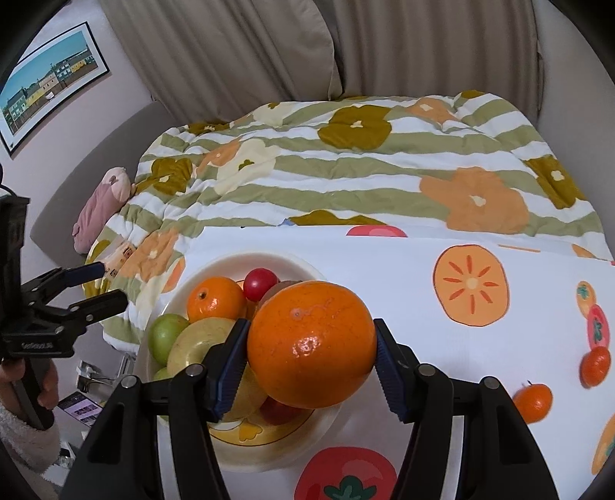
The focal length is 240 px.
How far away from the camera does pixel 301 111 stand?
2.755 feet

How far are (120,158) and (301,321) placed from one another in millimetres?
1302

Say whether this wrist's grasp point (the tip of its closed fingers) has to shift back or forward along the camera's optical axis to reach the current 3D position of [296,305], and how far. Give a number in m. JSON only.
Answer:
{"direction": "back", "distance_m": 0.028}

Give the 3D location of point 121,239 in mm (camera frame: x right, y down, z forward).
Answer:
(-646, -83, 630)

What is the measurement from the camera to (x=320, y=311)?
98 mm

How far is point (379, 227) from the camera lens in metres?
0.260

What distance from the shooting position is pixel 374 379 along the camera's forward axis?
16.1 centimetres

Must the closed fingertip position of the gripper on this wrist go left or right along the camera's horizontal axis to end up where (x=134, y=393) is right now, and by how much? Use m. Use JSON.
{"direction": "left", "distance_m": 0.062}

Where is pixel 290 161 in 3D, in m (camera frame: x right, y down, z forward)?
(-0.050, -0.301, 0.654)

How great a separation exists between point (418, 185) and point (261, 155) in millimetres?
519

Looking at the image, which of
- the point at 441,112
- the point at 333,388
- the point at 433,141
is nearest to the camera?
the point at 333,388

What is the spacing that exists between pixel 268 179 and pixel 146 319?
53.1cm

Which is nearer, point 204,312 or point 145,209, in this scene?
point 204,312

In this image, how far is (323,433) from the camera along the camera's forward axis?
0.121 m

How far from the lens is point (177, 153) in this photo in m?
0.910

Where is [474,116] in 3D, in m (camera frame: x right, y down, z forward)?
(0.630, -0.555, 0.592)

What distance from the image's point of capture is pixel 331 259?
23.3cm

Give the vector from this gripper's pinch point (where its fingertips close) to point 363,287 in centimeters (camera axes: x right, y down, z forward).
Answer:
(4.9, -1.4, 7.7)

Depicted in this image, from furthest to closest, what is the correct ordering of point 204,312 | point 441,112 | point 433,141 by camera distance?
1. point 441,112
2. point 433,141
3. point 204,312

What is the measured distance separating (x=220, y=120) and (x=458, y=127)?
124.8 centimetres

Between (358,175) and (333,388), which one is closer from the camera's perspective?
(333,388)

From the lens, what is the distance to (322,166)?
2.066 feet

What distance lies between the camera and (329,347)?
0.297 ft

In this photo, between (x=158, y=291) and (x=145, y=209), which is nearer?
(x=158, y=291)

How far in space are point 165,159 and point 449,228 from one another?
1129 millimetres

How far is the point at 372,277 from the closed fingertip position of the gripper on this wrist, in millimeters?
102

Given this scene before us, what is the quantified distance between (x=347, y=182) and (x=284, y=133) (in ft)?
1.288
